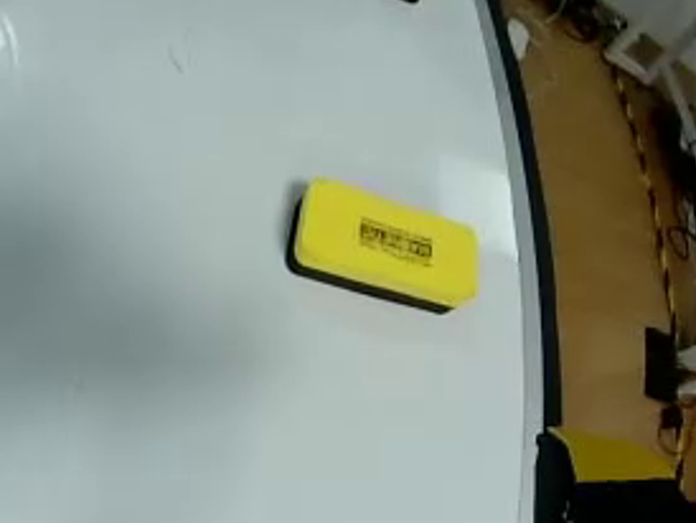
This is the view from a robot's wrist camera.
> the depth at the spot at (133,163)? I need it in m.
approx. 0.277 m
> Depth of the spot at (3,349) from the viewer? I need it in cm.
approx. 21.1 cm
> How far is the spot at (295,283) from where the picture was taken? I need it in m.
approx. 0.291 m
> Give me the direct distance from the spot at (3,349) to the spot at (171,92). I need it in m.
approx. 0.184 m
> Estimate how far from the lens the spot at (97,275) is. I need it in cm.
approx. 24.6 cm
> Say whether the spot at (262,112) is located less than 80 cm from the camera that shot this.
yes
